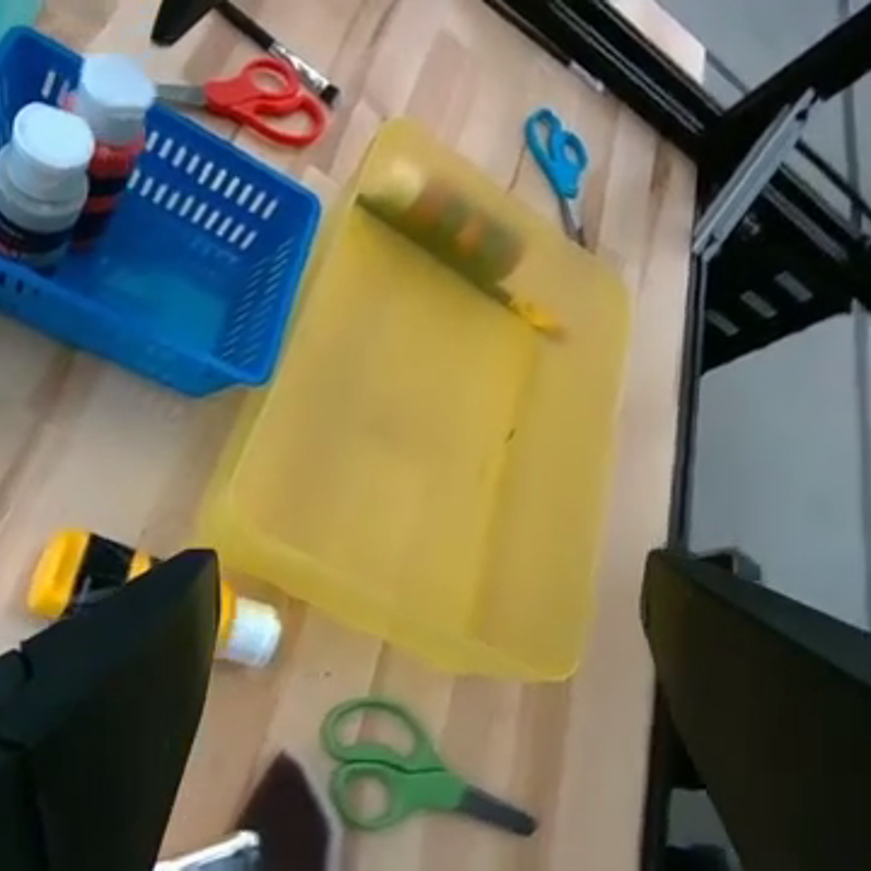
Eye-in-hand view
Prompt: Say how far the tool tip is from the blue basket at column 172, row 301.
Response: Approximately 12.2 inches.

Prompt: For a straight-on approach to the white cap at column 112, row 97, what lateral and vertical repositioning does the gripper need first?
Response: You'd go 4.1 inches left and 3.0 inches up.

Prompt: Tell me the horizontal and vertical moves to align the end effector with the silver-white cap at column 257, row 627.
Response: Shift it 2.2 inches left and 5.0 inches down.

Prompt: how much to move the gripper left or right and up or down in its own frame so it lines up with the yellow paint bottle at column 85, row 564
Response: The gripper should go 4.7 inches left and 3.6 inches down.

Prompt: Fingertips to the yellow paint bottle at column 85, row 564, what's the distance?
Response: Looks like 9.0 inches.

